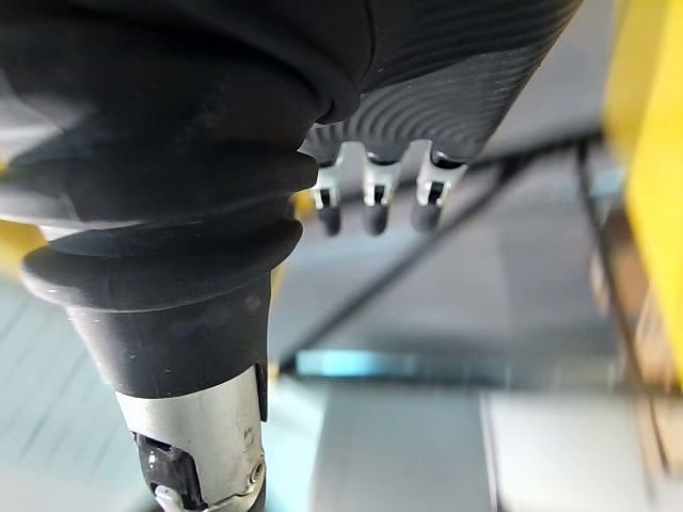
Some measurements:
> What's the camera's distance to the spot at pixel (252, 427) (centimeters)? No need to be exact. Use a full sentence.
The camera is separated from the spot at pixel (252, 427) by 8 centimeters.
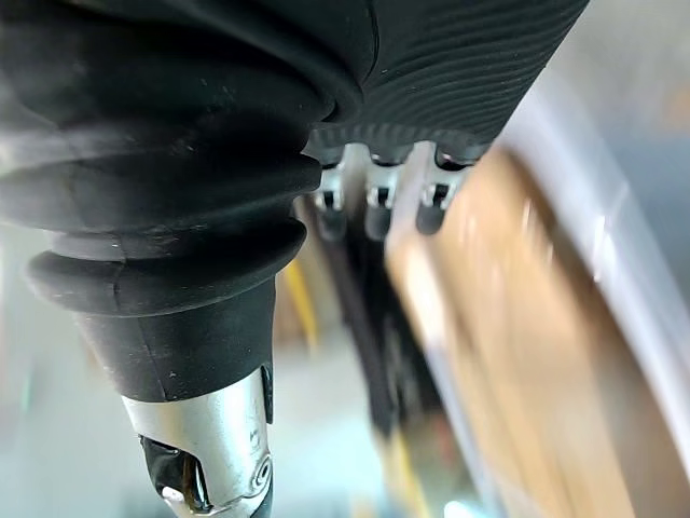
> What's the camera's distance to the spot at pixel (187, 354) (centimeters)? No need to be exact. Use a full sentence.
The camera is separated from the spot at pixel (187, 354) by 7 centimeters.
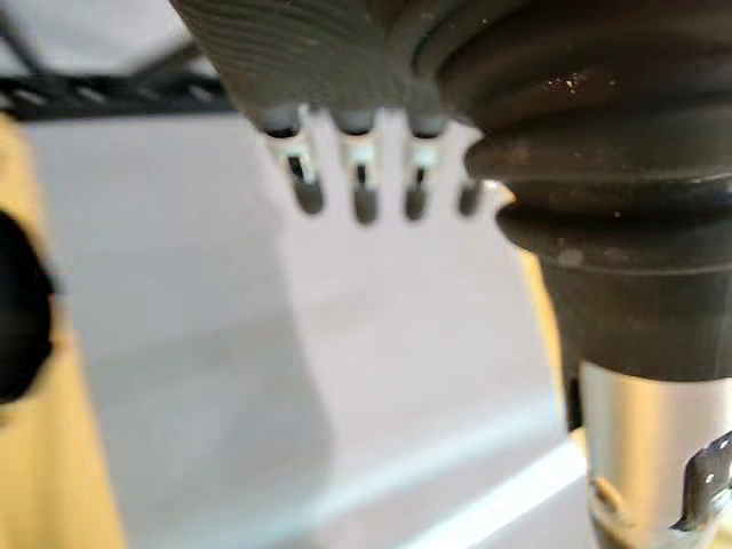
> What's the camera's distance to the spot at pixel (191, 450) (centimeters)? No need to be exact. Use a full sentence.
The camera is separated from the spot at pixel (191, 450) by 57 centimeters.
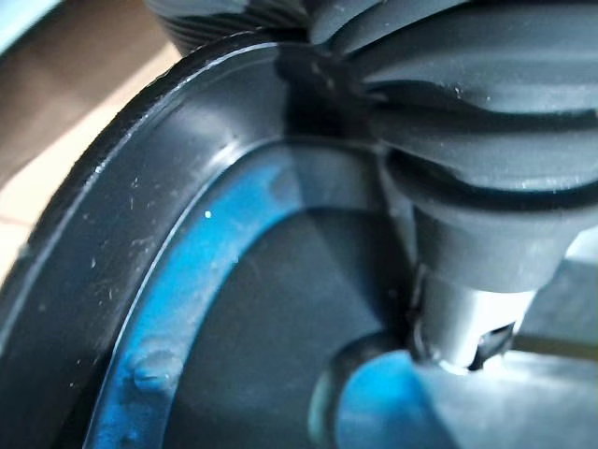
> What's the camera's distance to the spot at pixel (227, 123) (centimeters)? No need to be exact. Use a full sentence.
The camera is separated from the spot at pixel (227, 123) by 11 centimeters.
